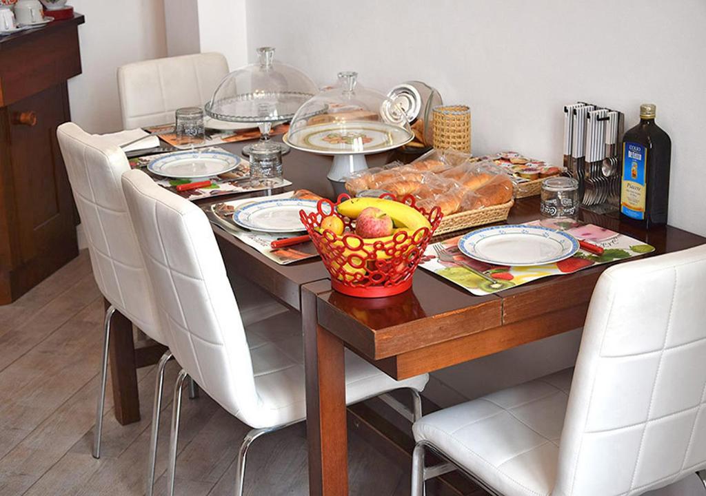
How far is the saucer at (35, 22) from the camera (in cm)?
343.6
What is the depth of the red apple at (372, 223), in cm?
145.5
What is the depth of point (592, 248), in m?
1.644
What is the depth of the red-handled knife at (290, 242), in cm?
175.0
